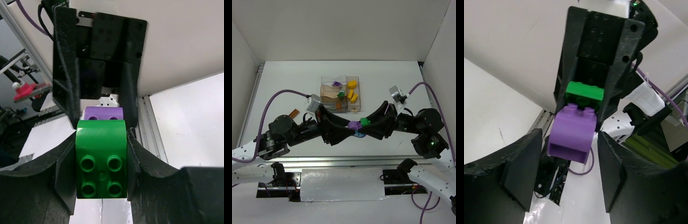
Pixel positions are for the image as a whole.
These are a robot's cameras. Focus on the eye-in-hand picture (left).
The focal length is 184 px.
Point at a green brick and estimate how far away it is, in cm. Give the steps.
Pixel: (100, 164)
Edges: (101, 120), (101, 198)
Span in the image = 198 - 120 = 78 px
Actual span ≈ 4.8 cm
Depth = focal length * actual span / span in the image = 184 * 4.8 / 78 = 11.3 cm
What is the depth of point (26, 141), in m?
0.959
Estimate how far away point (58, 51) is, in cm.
18.4
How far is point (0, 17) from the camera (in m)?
0.821
